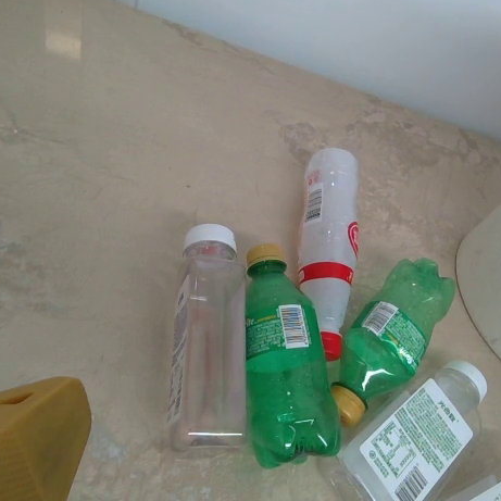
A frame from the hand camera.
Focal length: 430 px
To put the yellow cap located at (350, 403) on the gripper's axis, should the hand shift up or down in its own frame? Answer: Down
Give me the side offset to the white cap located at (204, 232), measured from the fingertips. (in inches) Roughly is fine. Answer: 3 inches to the left
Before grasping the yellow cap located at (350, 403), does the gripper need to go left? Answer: No
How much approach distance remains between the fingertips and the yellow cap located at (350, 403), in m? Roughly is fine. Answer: 0.16 metres
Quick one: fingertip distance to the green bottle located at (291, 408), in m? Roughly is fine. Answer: 0.19 metres
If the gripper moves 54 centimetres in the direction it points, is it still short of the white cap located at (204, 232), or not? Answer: No
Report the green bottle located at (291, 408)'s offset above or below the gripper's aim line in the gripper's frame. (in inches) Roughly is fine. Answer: 6 inches down
